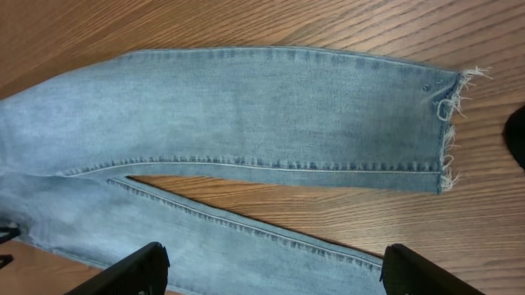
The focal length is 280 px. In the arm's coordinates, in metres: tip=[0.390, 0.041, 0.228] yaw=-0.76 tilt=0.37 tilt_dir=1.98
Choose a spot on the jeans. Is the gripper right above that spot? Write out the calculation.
Jeans: at (297, 116)
Where the gripper would land: (348, 129)
Gap right in the picture ≈ -0.058 m
Gap up in the picture ≈ 0.010 m
Picture right, in the arm's axes = (cos(yaw), sin(yaw)) = (cos(-0.76), sin(-0.76)) = (0.725, -0.689)
Picture up, in the arm's axes = (-sin(yaw), cos(yaw)) = (0.689, 0.725)
Move = gap right × picture right + gap up × picture up = -0.058 × (0.725, -0.689) + 0.010 × (0.689, 0.725) = (-0.035, 0.047) m
Goal = tip + move = (0.390, 0.041) + (-0.035, 0.047) = (0.355, 0.088) m
Length of the move = √((-0.035)² + 0.047²) = 0.059 m
Lined up (within 0.02 m)? 0.059 ≥ 0.02, so no
